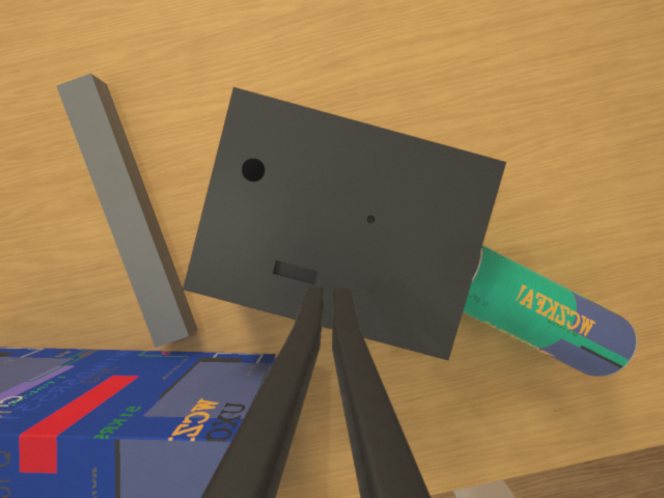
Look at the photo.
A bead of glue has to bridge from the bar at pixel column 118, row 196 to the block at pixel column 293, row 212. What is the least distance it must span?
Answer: around 1.7 inches
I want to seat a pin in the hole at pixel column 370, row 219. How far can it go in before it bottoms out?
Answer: around 0.2 inches
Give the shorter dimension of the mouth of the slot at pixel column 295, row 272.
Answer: around 0.3 inches
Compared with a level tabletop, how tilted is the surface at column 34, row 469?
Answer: around 0 deg
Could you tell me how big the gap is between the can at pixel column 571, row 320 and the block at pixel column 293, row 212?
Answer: around 0.2 inches
